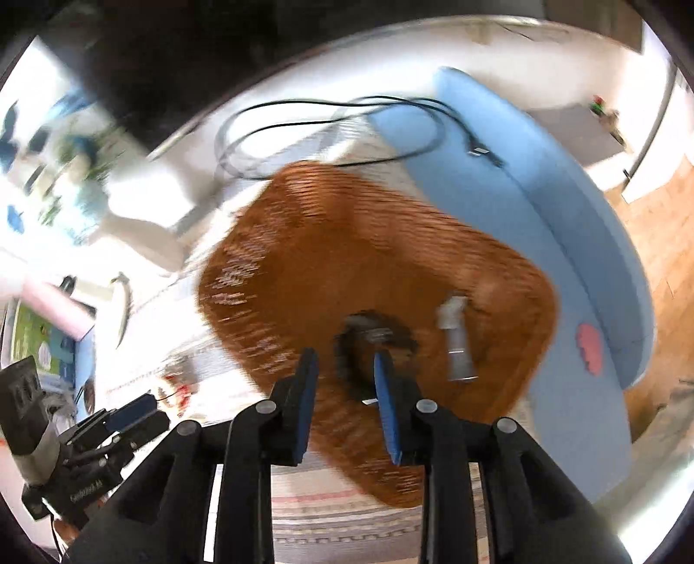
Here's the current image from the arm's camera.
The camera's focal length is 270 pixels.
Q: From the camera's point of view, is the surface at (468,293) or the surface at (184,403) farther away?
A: surface at (184,403)
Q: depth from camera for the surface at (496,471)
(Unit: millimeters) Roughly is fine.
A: 50
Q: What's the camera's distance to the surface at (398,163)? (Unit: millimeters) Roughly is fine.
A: 299
